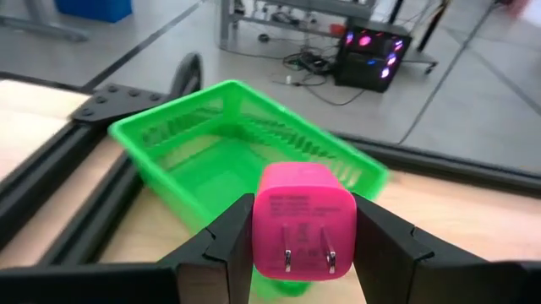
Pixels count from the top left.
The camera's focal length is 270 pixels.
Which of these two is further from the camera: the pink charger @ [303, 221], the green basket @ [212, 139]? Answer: the green basket
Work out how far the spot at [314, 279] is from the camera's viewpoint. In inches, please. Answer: 3.5 inches
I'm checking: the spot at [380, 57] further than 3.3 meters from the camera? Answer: no
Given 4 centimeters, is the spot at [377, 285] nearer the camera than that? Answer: no
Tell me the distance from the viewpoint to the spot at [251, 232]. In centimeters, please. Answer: 8.8 centimeters
